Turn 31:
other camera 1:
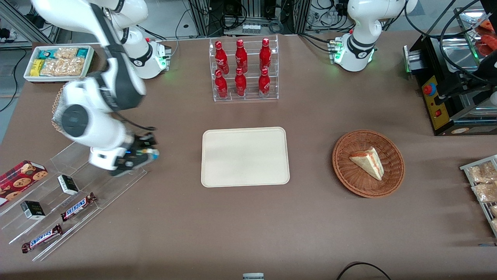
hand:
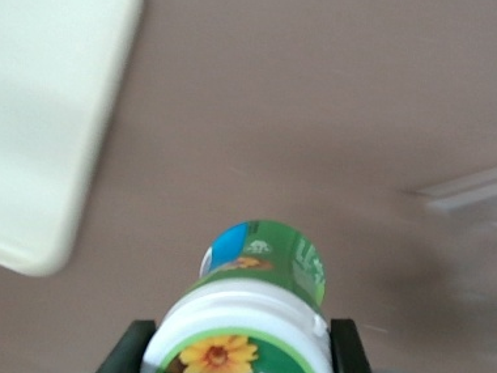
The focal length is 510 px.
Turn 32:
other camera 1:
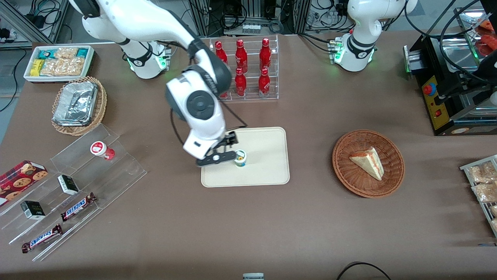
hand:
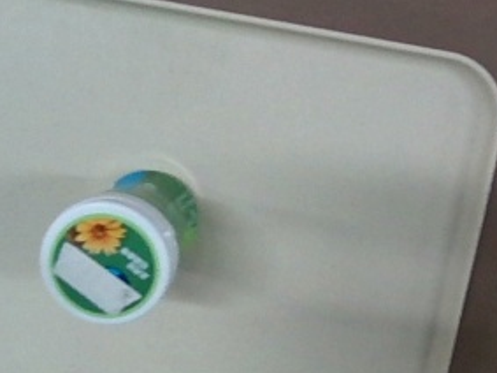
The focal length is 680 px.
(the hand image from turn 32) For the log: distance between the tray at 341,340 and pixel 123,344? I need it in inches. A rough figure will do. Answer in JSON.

{"value_in": 5}

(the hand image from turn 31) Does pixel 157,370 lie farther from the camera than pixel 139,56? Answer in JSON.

{"value": false}

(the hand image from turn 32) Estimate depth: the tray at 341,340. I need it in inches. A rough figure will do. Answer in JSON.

{"value_in": 15}

